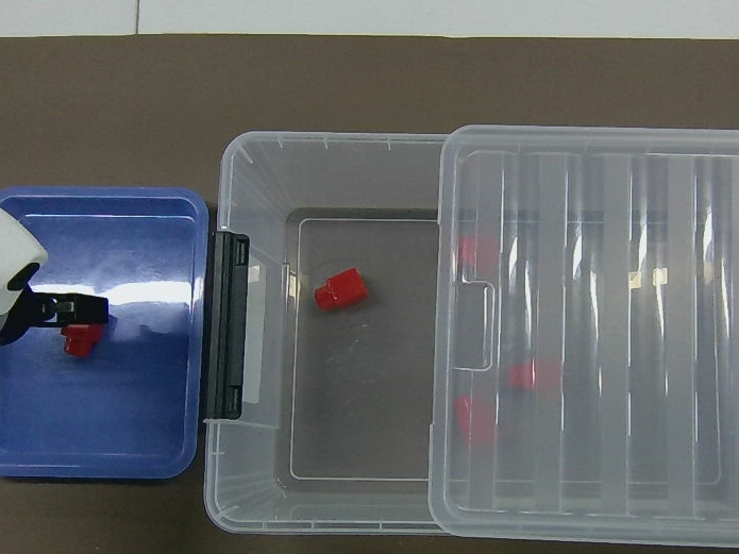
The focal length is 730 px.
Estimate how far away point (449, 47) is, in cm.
89.4
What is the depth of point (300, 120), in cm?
88.6
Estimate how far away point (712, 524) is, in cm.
66.0
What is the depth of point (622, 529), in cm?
65.5
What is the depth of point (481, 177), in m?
0.70
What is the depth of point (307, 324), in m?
0.86
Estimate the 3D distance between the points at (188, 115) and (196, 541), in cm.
51.0
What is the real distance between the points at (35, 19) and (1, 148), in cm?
17.2
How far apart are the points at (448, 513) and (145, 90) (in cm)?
63.2
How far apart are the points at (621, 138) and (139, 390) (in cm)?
59.7
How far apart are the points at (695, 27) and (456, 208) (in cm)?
45.9
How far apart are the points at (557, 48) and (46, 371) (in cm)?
72.3
